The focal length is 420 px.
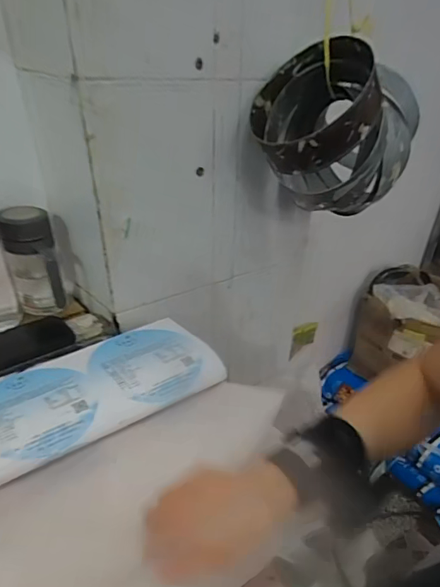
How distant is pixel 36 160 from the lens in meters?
0.726

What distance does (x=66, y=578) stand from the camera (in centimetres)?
34.2

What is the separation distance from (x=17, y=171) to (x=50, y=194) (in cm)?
5.1

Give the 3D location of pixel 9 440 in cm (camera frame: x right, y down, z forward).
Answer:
(-23.5, 17.6, 44.9)

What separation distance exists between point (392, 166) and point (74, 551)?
0.694 meters

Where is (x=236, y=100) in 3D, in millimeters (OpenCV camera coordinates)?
(31, -257, 740)

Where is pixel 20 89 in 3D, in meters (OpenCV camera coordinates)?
(-0.269, -0.246, 0.692)

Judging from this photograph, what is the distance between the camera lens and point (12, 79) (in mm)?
684

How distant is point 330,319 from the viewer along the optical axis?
1410 mm

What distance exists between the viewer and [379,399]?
0.378m

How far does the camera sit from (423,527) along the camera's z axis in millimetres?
1092

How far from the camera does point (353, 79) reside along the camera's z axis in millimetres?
716

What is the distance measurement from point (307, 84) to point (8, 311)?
583mm

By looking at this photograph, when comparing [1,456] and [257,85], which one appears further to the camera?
[257,85]

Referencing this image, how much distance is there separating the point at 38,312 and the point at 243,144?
0.448 m

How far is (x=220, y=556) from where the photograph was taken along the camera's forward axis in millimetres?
335

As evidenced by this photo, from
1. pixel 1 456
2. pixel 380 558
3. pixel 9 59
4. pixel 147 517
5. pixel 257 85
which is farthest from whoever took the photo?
pixel 257 85

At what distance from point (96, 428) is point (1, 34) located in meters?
0.518

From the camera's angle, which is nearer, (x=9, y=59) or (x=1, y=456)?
(x=1, y=456)

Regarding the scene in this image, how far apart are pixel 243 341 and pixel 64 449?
51.9 cm

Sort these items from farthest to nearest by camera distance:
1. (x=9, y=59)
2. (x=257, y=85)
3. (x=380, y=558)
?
(x=257, y=85)
(x=9, y=59)
(x=380, y=558)

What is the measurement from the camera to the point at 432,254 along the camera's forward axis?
5.473 feet
